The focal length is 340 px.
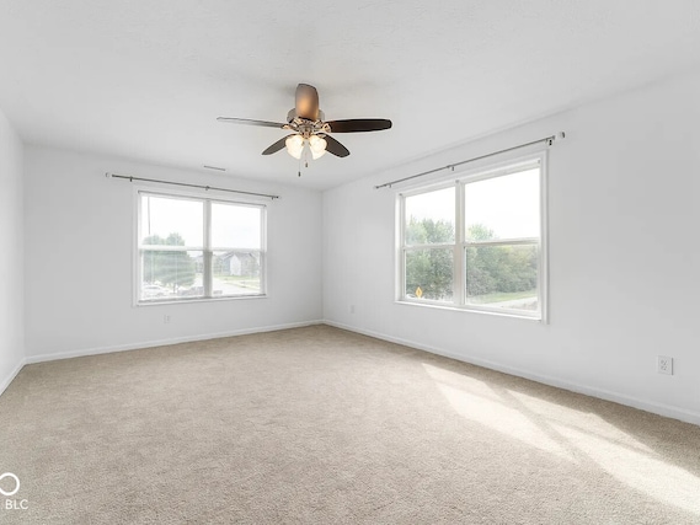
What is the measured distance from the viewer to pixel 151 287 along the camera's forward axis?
15.0ft

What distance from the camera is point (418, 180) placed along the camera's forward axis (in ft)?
14.6

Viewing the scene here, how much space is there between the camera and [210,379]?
3262mm

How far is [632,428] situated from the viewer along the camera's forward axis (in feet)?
7.86

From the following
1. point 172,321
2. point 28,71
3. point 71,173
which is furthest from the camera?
point 172,321

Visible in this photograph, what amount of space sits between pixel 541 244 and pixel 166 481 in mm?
3409

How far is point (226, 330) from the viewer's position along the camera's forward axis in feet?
16.8

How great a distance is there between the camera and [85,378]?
3227mm

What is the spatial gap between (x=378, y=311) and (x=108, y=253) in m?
3.67

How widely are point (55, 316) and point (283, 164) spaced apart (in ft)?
10.8

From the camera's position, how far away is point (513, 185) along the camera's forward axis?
11.8 feet

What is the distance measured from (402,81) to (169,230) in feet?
12.2

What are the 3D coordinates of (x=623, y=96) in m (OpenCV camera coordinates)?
(2.15, -1.31, 2.80)

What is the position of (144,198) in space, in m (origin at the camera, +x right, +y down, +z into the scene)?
(-2.78, -0.86, 4.50)

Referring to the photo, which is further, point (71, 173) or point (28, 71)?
point (71, 173)

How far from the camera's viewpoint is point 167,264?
15.4 feet

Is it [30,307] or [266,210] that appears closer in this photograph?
[30,307]

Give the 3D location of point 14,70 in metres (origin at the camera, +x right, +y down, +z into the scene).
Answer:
(-2.39, -1.36, 2.32)

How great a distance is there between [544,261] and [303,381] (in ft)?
8.29

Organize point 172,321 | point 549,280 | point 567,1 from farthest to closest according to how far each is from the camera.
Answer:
point 172,321
point 549,280
point 567,1

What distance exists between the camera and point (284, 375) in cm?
341

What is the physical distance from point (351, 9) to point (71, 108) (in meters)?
2.68

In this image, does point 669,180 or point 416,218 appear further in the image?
point 416,218
